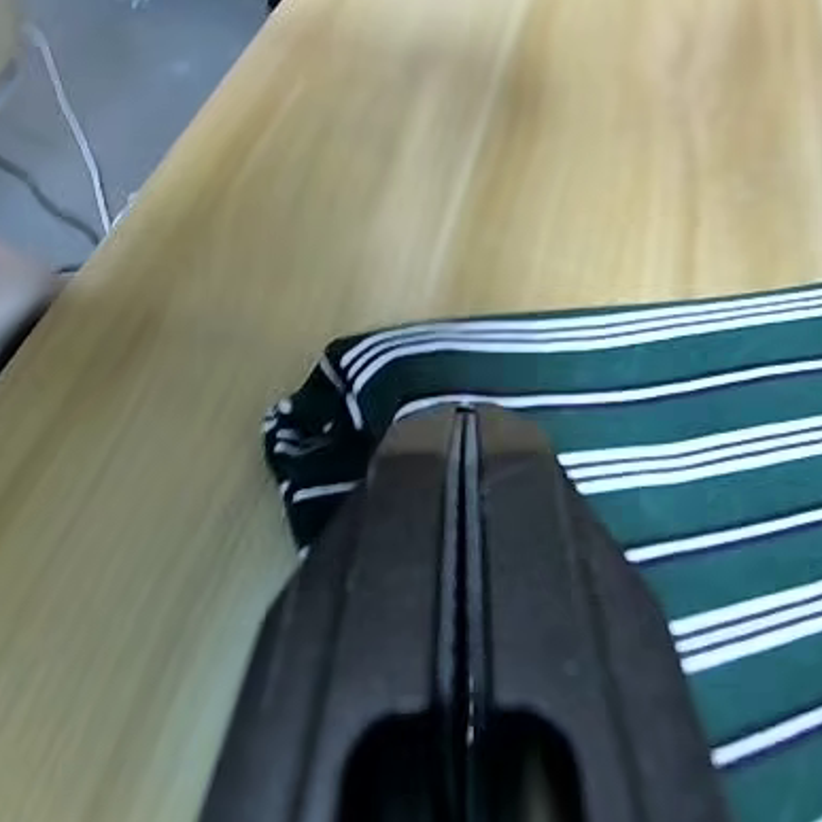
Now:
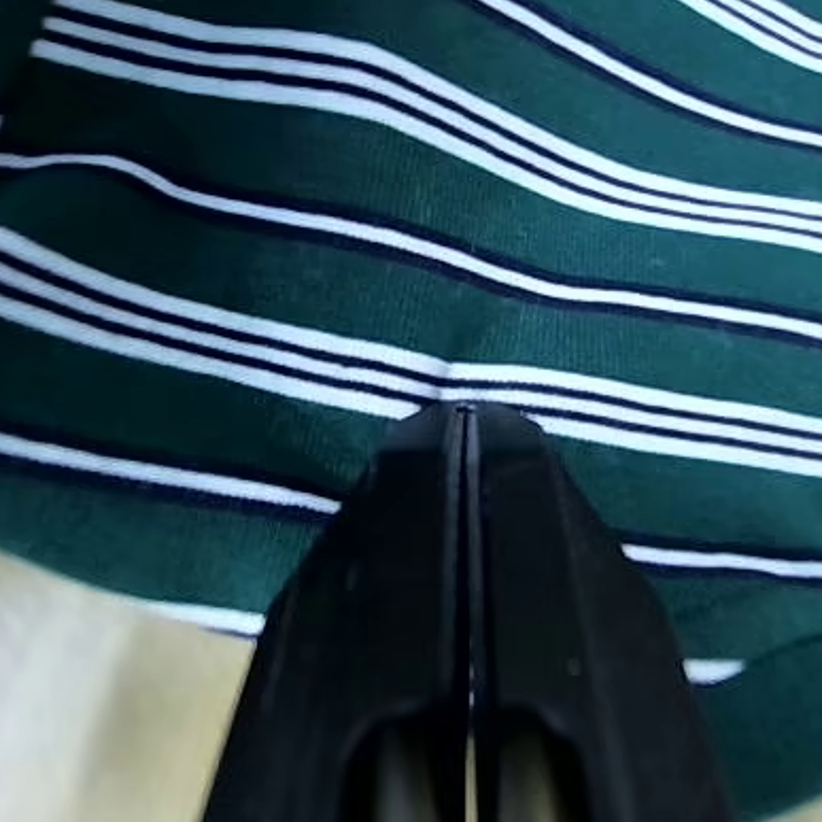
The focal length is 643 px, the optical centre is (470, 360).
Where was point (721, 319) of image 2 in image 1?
out of view
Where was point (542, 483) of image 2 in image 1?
on the gripper
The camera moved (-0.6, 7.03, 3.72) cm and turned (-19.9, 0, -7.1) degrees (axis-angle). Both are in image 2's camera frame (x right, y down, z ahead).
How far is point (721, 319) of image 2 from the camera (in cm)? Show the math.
Match in image 1: out of view, so can't triangulate
Depth by eye: about 11.9 cm
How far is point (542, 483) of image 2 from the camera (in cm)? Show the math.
Match in image 1: it moves with the camera, so can't triangulate
Depth by eye: about 7.2 cm
